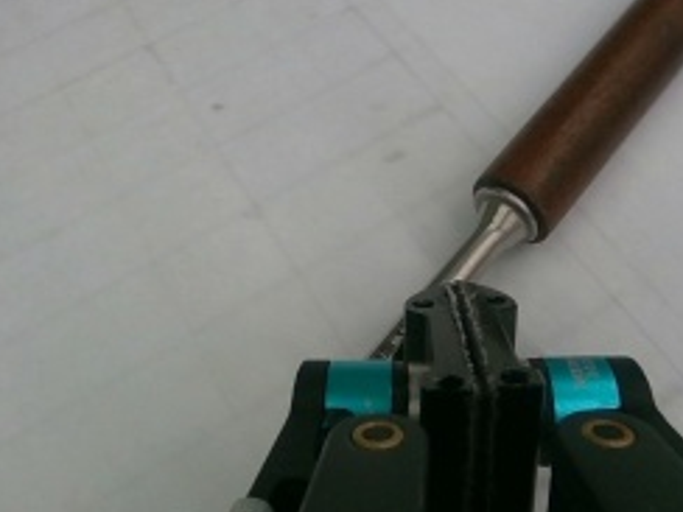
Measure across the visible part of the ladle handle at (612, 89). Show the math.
Physical size ≈ 1.6 cm
Edges: (580, 62), (642, 114)
Size in the image = √((642 − 580)² + (114 − 62)²) = 81 px
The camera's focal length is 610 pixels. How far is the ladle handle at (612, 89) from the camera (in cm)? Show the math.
Distance = focal length × physical size / size in the image = 610 × 1.6 / 81 = 12.0 cm
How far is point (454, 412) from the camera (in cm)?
7.2
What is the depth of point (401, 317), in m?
0.113
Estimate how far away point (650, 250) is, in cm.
11.7
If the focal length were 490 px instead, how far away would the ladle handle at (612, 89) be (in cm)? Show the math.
Distance = focal length × physical size / size in the image = 490 × 1.6 / 81 = 9.7 cm
